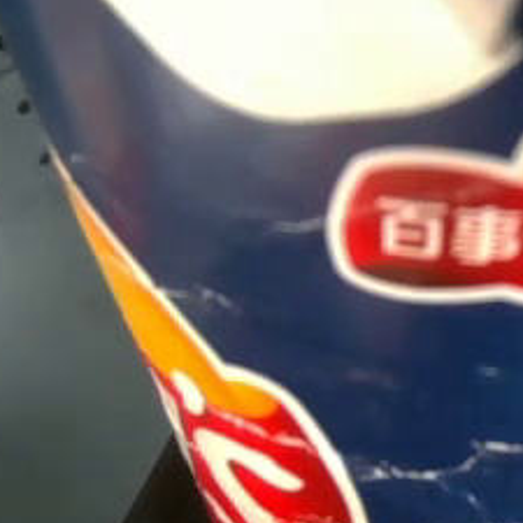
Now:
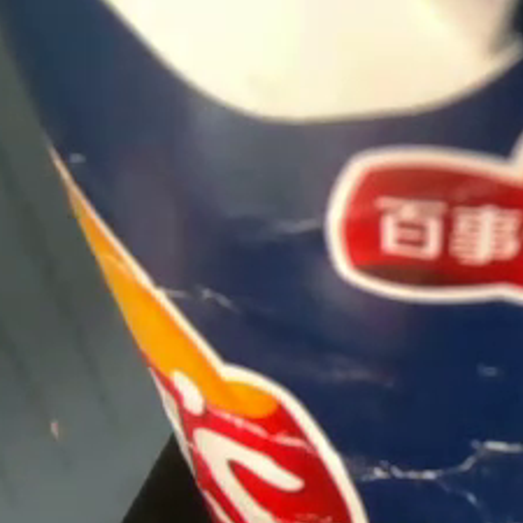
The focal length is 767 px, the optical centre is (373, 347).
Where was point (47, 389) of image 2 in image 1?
out of view
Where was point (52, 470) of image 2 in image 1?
out of view
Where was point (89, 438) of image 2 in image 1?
[21, 178]
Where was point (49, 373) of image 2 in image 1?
out of view
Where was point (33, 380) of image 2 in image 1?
out of view
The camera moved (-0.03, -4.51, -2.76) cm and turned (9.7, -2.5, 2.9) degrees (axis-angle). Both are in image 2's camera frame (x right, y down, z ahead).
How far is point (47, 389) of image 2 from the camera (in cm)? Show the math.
Match in image 1: out of view, so can't triangulate
Estimated depth ≈ 29.1 cm
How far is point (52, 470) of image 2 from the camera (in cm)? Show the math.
Match in image 1: out of view, so can't triangulate
Estimated depth ≈ 31.1 cm
